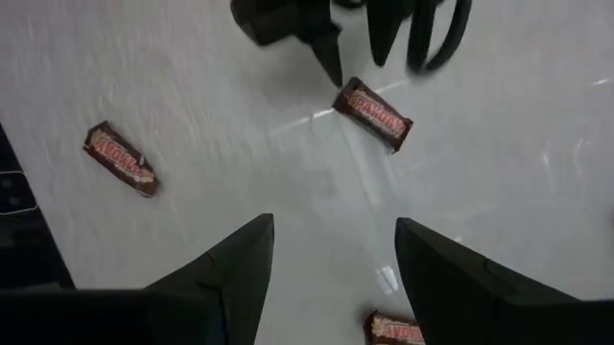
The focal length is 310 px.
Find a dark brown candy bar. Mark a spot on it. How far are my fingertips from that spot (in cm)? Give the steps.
Where the fingertips would meet: at (338, 226), depth: about 10.9 cm
Dark brown candy bar: at (359, 103), depth: about 32.9 cm
Ahead = object depth - fingertip depth = 32.9 - 10.9 = 22.0 cm
Right of the fingertips: about 4.4 cm
Down from the fingertips: about -9.3 cm
Total distance = sqrt(ahead^2 + right^2 + down^2) = sqrt(22.0^2 + 4.4^2 + (-9.3)^2) = 24.3 cm
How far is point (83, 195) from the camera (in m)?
0.330
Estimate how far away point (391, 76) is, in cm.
34.6
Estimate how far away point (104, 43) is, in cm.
32.6
